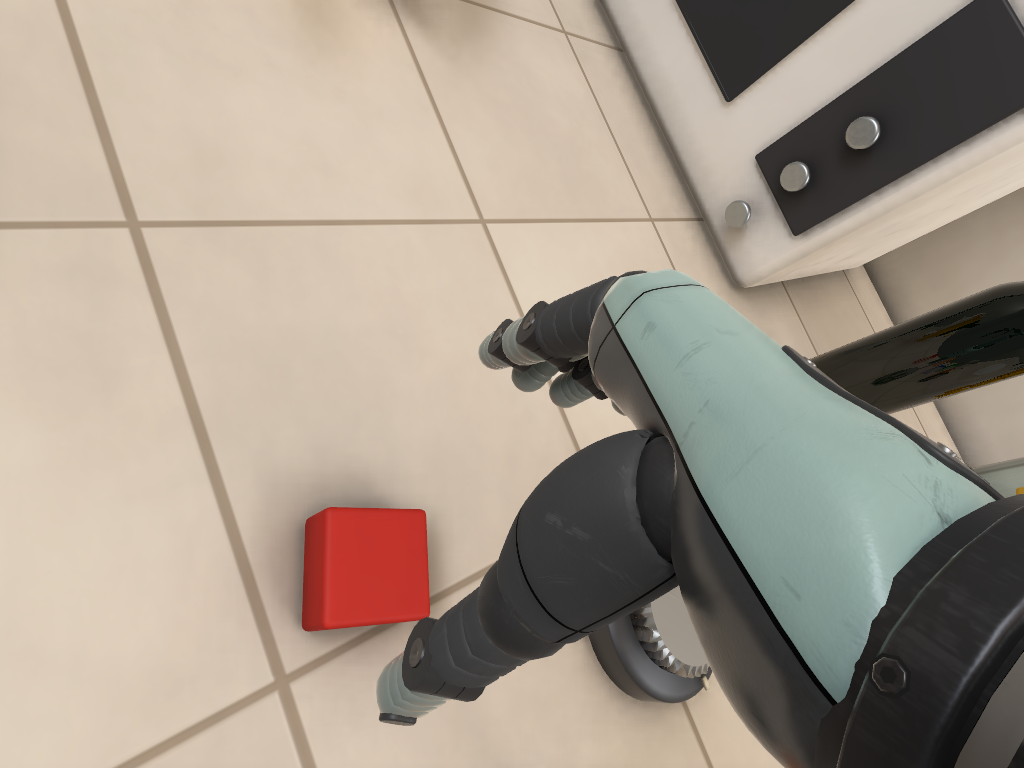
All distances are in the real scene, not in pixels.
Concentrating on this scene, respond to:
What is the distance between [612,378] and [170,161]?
0.939 ft

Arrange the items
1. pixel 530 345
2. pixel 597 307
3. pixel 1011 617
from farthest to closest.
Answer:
pixel 530 345 > pixel 597 307 > pixel 1011 617

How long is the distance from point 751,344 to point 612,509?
0.128 feet

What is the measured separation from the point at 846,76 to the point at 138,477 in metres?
0.60

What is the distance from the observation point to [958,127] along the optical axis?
455 millimetres

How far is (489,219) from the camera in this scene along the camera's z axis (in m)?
0.43

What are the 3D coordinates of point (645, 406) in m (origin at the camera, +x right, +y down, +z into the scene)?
(0.025, 0.004, 0.107)

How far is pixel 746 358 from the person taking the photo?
100mm

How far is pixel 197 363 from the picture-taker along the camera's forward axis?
0.27 m

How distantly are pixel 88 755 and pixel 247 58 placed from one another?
14.03 inches

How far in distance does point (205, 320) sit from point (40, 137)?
0.11 meters

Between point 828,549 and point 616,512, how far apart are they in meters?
0.03

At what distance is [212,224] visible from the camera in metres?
0.30

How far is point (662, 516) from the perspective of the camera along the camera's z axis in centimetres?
9.4

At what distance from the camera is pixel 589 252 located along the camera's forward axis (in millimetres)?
489

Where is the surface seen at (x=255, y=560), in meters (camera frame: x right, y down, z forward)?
(-0.113, 0.078, 0.256)

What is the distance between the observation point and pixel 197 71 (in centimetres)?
32.6

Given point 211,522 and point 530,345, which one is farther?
point 211,522

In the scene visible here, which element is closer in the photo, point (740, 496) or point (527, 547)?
point (740, 496)

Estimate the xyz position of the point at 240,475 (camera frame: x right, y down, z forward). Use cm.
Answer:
(-12.3, 4.2, 26.5)

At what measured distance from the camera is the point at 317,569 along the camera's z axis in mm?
250

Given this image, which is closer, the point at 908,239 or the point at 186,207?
the point at 186,207

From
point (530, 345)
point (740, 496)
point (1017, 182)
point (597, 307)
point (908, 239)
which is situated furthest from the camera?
point (908, 239)
